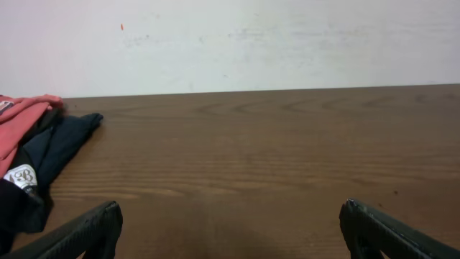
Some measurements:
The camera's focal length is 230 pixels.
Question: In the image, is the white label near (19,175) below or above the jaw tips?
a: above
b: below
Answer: a

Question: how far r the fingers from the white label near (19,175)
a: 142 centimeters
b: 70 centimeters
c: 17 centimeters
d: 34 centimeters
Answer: d

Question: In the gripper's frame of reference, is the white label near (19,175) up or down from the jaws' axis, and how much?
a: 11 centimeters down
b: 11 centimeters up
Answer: a

